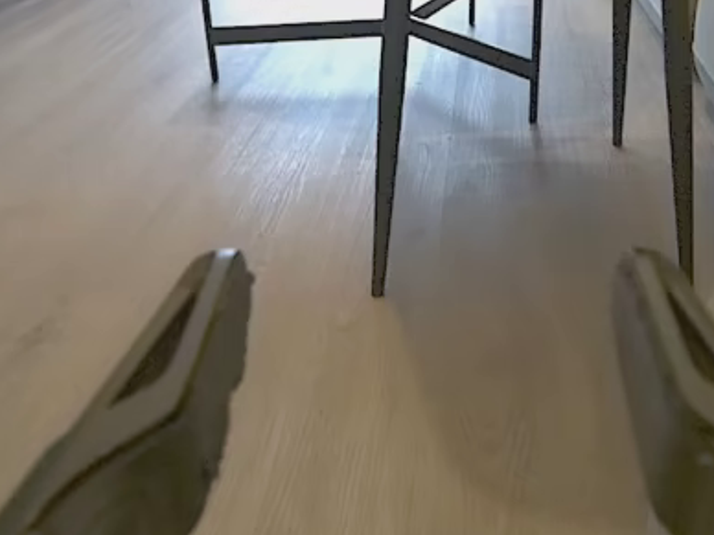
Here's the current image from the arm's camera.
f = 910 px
Query: does the surface at (168, 188) sit further than 2 m away from the lens
A) Yes B) No
Result: B)
Query: does the surface at (264, 421) sit further than 2.2 m away from the lens
A) Yes B) No
Result: B)
Query: does the surface at (521, 208) sit further than 3 m away from the lens
A) Yes B) No
Result: B)
Query: does the surface at (120, 133) sit further than 1 m away from the lens
A) Yes B) No
Result: A)
Query: does the surface at (89, 309) sit further than 2 m away from the lens
A) Yes B) No
Result: B)
Query: does the surface at (177, 146) sit further than 4 m away from the lens
A) No B) Yes
Result: A)
Query: depth of the surface at (221, 182)
A) 8.04 m B) 2.63 m C) 1.51 m D) 4.60 m
Result: C)
